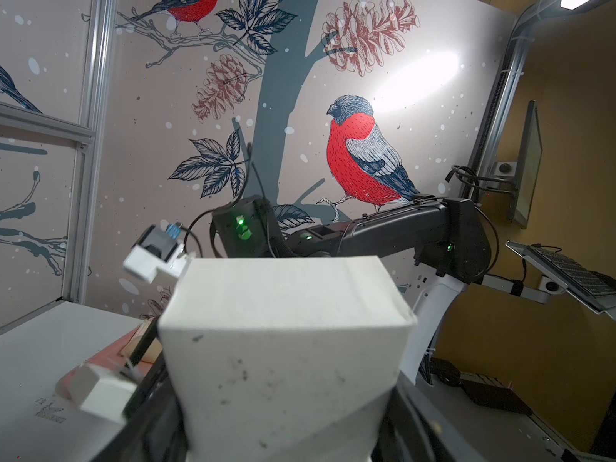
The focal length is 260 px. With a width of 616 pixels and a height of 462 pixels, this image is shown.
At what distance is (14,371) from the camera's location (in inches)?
16.32

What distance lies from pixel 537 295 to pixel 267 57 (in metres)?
0.888

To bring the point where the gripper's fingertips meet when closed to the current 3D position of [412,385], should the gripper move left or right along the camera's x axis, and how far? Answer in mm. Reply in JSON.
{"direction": "right", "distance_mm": 41}

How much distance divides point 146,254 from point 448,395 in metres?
0.806

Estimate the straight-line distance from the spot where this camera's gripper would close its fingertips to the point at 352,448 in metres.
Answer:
0.030

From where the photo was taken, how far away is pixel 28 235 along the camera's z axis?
1.749 feet

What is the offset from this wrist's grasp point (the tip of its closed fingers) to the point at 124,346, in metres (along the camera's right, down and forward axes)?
(-0.395, 0.190, 0.443)

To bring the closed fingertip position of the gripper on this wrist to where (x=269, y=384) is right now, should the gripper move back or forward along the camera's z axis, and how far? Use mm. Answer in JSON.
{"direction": "back", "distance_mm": 18}

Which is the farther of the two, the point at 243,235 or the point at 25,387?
the point at 25,387

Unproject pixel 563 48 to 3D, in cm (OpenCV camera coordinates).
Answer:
(66.2, -44.7, 73.3)

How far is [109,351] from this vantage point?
1.683 ft

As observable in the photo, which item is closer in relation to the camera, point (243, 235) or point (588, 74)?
point (243, 235)

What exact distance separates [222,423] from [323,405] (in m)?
0.032

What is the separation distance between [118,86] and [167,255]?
2.116 feet

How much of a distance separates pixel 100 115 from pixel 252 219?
638 millimetres

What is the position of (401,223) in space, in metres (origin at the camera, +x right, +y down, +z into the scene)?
(0.128, -0.011, 0.375)

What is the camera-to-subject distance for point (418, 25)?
0.666 m

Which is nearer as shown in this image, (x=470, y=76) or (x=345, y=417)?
(x=345, y=417)

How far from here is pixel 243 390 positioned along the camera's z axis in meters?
0.077

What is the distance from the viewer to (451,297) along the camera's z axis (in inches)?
16.65

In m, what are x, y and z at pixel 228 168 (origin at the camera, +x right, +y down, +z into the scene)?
(-0.216, -0.157, 0.674)

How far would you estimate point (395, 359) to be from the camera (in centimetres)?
8.1

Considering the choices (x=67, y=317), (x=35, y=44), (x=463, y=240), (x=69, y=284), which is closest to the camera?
(x=463, y=240)

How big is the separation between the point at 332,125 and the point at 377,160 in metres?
0.149

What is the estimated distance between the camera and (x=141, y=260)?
8.82 inches

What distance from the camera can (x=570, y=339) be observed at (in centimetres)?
89.0

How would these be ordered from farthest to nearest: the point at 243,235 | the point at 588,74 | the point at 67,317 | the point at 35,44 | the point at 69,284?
the point at 588,74, the point at 69,284, the point at 67,317, the point at 35,44, the point at 243,235
